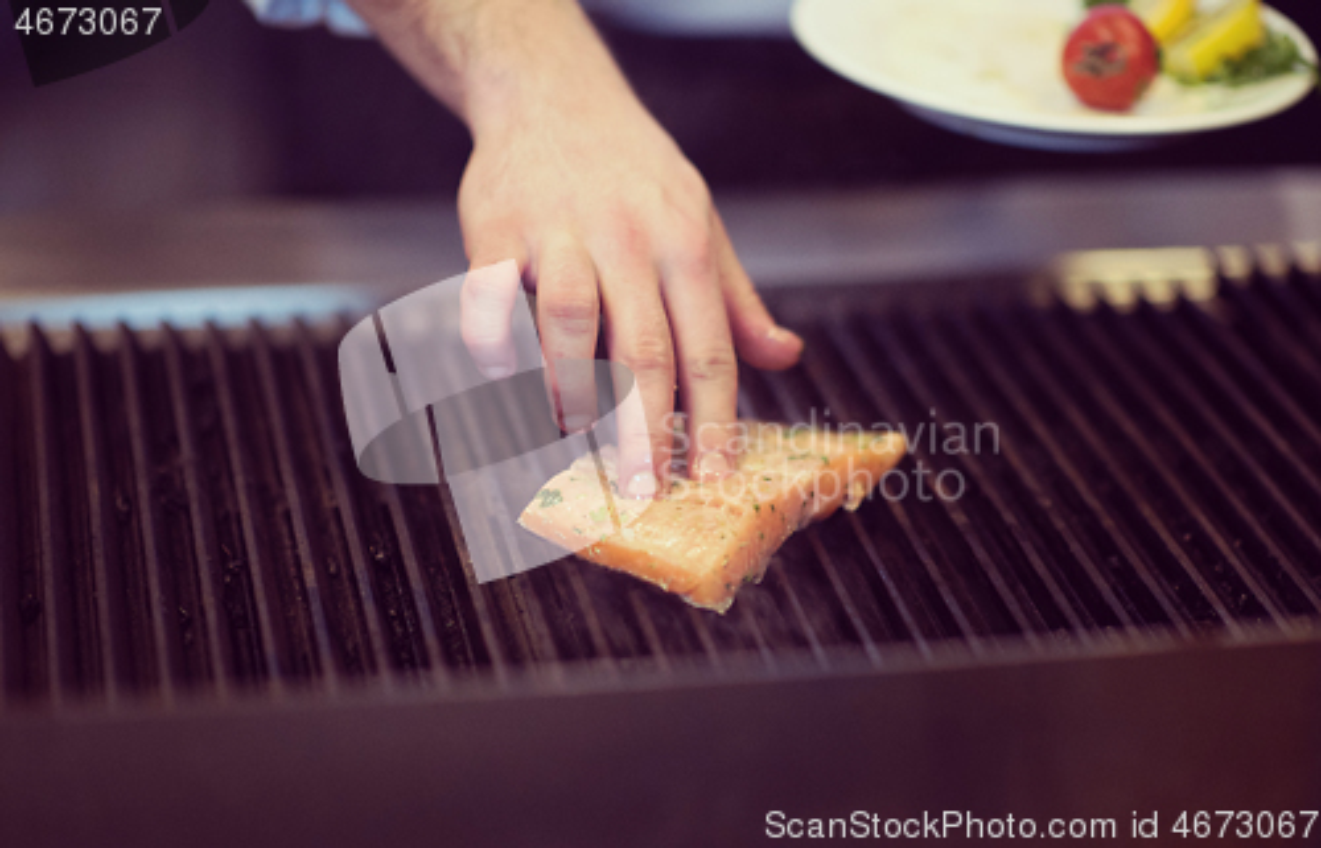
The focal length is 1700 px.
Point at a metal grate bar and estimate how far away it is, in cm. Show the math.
Pixel: (48, 532)
Endpoints: (35, 326), (56, 704)
Span in pixels = √((56 − 35)² + (704 − 326)²) = 379 px
Physical span ≈ 14.0 cm
Distance = focal length × physical span / span in pixels = 1700 × 14.0 / 379 = 62.8 cm
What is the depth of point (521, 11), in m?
0.736
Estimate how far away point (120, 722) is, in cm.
50.3
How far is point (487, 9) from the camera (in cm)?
74.2
